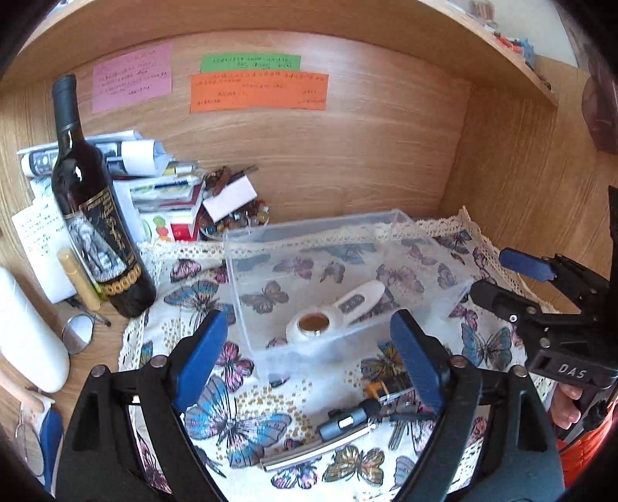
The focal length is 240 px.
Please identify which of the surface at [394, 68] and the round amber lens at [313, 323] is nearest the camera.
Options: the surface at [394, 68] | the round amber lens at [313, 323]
the round amber lens at [313, 323]
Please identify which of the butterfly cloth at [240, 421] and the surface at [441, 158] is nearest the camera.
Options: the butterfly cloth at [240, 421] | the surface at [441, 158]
the butterfly cloth at [240, 421]
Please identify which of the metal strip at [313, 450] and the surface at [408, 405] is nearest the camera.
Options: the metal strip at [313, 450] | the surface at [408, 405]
the metal strip at [313, 450]
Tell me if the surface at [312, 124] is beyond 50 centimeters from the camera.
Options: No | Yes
No
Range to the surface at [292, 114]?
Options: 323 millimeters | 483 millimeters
323 millimeters
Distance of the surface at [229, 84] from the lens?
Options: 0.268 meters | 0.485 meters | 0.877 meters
0.268 meters
